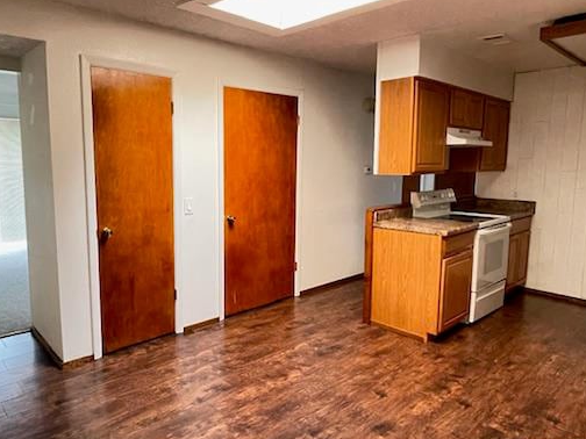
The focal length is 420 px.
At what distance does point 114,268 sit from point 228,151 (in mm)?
1354

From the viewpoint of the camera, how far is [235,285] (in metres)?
3.85

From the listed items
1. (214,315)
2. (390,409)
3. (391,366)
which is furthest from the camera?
(214,315)

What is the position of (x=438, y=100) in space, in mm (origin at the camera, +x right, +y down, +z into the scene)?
(1238, -1021, 3625)

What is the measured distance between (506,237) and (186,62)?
3298 mm

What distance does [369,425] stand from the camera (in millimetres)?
2346

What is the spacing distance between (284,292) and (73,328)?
80.4 inches

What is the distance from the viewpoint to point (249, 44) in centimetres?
353

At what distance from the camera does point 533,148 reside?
15.4ft

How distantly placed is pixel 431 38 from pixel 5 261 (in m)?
5.96

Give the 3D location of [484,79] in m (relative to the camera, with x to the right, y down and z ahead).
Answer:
(1.87, -1.38, 4.19)

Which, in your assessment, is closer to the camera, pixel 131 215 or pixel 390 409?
pixel 390 409

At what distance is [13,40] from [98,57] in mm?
491

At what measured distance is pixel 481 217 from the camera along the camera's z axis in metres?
4.06

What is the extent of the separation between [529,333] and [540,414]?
4.19 feet

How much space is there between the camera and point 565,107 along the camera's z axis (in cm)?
443

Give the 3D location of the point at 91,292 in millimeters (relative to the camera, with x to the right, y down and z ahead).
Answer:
(-1436, 515, 2904)

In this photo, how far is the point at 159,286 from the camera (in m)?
3.29

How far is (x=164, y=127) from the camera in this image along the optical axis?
3144 millimetres

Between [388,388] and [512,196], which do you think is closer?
[388,388]

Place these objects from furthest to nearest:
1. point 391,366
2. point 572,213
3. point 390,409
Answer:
1. point 572,213
2. point 391,366
3. point 390,409

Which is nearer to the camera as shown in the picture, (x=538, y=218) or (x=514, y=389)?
(x=514, y=389)

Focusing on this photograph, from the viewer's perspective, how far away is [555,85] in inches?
176
